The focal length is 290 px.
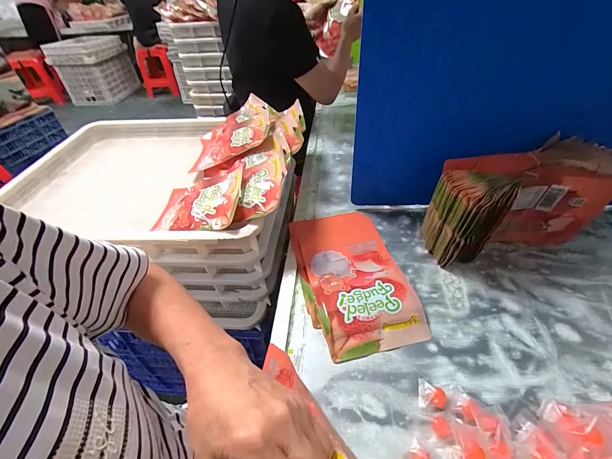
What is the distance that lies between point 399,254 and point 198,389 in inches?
17.37

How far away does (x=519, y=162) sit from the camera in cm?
47.9

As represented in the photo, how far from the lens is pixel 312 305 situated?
0.481m

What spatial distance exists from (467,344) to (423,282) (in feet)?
0.377

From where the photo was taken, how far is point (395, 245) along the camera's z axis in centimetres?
58.4

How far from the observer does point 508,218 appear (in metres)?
0.531

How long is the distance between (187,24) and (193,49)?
0.095 m

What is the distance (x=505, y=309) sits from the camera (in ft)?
1.522

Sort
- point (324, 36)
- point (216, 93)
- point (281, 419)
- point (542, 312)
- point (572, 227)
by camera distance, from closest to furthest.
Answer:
point (281, 419) → point (542, 312) → point (572, 227) → point (324, 36) → point (216, 93)

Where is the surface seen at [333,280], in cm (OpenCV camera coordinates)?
(4.7, 8.6, 50.0)

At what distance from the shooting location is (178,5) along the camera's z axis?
1.381m

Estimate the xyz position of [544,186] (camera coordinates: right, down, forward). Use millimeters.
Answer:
(383, -70, 472)

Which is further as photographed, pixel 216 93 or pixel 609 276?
pixel 216 93

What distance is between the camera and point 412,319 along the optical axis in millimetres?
445

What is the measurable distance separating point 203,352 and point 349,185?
578 mm

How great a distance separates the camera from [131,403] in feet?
0.739

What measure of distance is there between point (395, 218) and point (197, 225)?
40.8 cm

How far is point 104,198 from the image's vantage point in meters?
0.857

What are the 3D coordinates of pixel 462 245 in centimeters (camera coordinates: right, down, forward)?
(25.7, 2.5, 48.0)

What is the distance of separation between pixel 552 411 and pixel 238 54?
1.122 m

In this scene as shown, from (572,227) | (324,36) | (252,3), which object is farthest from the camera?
(324,36)

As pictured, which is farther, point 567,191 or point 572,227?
point 572,227

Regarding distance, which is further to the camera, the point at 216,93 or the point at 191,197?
the point at 216,93
